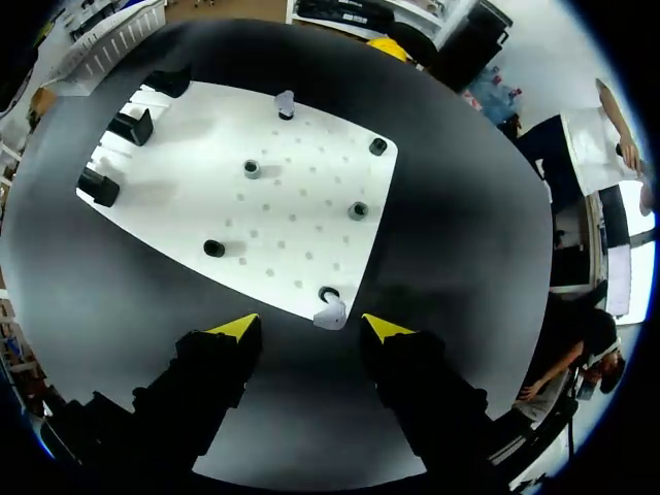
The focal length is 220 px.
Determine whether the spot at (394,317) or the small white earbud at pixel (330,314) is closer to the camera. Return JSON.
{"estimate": "small white earbud at pixel (330,314)"}

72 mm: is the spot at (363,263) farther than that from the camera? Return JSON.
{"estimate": true}

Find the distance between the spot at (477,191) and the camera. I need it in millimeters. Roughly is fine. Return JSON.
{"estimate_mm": 194}

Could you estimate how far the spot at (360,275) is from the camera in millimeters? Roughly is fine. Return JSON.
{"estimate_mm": 151}

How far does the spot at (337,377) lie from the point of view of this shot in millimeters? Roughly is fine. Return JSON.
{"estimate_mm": 142}

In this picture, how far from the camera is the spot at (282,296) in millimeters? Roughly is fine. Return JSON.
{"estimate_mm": 140}

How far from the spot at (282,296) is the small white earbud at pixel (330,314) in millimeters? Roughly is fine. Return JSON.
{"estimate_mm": 42}

